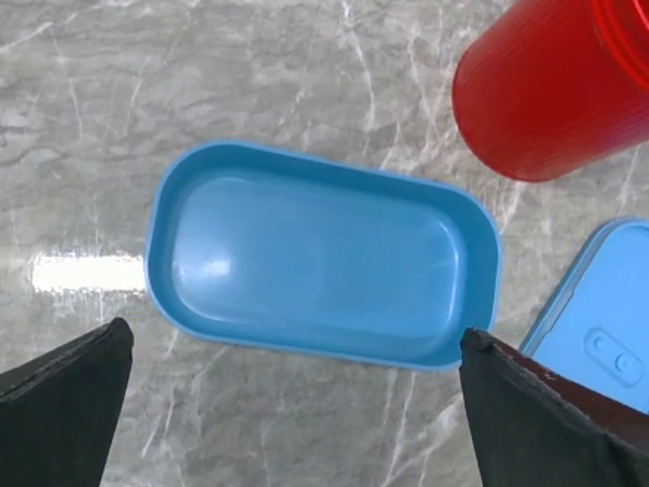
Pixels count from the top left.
whats the distance gripper tips -> the tall red cup
Use centimetres. Roughly is fine. Leave out the unit.
20

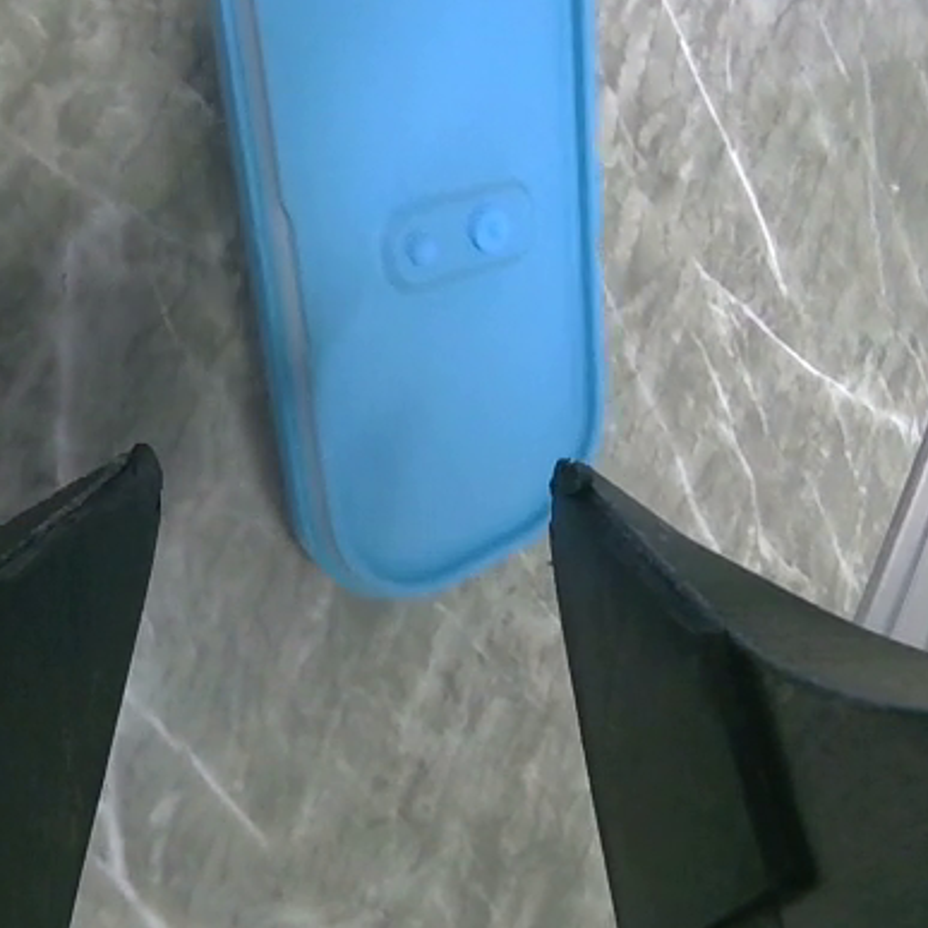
whats the distance gripper tips -> the blue lid located at (x=406, y=56)
Use centimetres. Roughly is fine. Leave out the unit.
10

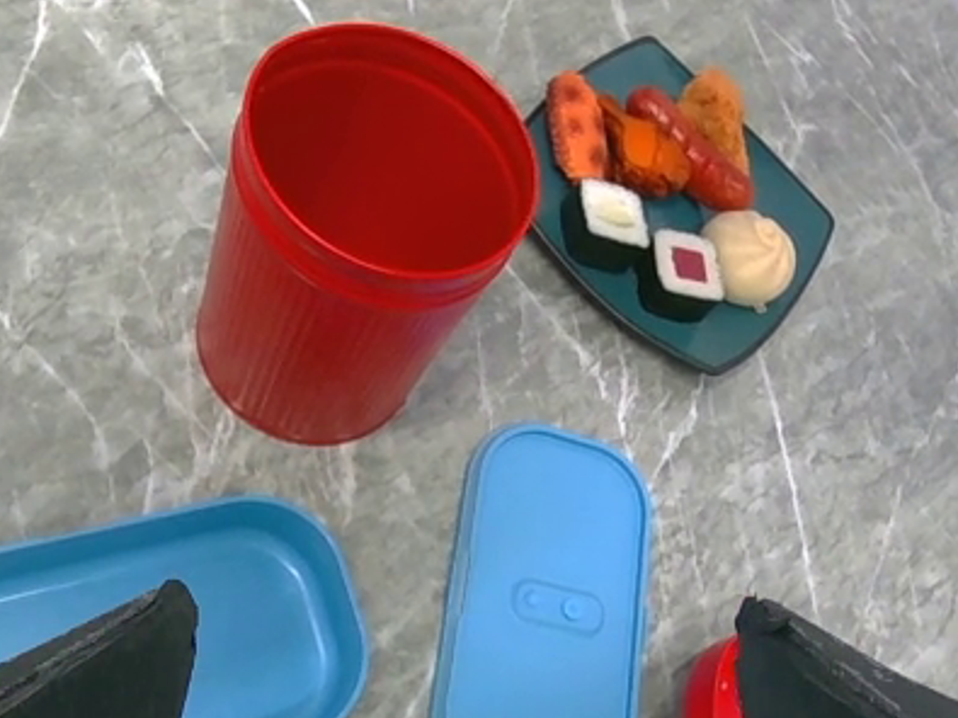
whats the distance gripper tips -> the tall red cup
Use centimetres. Roughly is fine. Leave out the unit.
29

